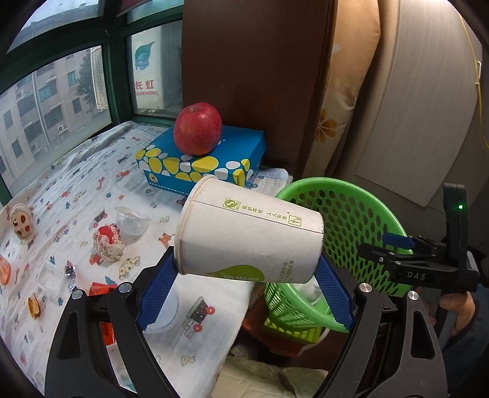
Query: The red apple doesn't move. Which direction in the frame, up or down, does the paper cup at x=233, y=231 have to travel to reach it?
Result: Up.
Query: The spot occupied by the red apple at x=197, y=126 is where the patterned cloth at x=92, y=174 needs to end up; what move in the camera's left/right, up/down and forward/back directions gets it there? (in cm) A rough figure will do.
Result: Right 36 cm, up 4 cm and back 14 cm.
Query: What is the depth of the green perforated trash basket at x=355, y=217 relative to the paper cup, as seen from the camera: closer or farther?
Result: Farther.
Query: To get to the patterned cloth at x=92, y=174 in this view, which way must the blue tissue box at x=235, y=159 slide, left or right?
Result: Left.
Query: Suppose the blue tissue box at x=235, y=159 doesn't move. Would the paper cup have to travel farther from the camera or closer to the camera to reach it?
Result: Farther.
